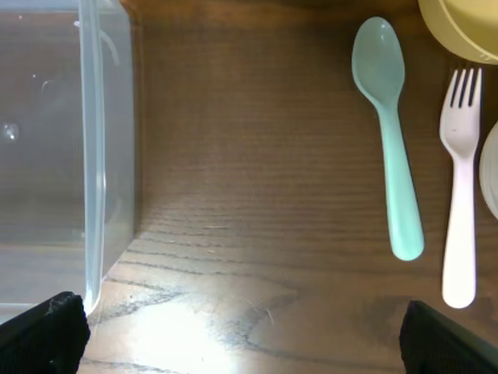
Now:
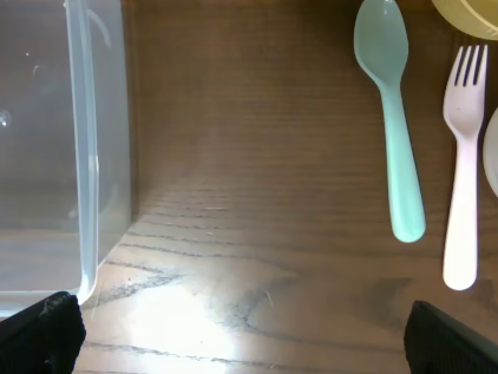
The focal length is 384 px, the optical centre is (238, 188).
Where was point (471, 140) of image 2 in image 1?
[467, 161]
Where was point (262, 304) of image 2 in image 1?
[263, 322]
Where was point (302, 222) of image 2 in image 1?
[302, 240]
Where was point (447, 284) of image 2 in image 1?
[447, 302]
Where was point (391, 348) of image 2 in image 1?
[390, 366]
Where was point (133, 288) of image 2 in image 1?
[135, 305]
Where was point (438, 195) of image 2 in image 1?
[436, 213]
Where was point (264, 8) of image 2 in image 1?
[265, 33]
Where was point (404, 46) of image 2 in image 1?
[400, 69]
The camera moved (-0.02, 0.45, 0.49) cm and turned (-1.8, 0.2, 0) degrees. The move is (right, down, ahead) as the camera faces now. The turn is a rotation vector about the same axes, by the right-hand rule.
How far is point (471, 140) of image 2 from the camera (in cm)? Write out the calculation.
In image 1: (467, 161)
Lens distortion: small
With the camera's turn undone = (467, 161) rotated by (1.8, -0.2, 0) degrees = (466, 149)
Disparity in y = 149 − 140 = 9 px, too small to triangulate
Depth by eye ≈ 24.7 cm
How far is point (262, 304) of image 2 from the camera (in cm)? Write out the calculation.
In image 1: (263, 322)
Lens distortion: small
With the camera's turn undone = (263, 322) rotated by (1.8, -0.2, 0) degrees = (261, 309)
Disparity in y = 309 − 304 = 5 px, too small to triangulate
Depth by eye ≈ 27.3 cm
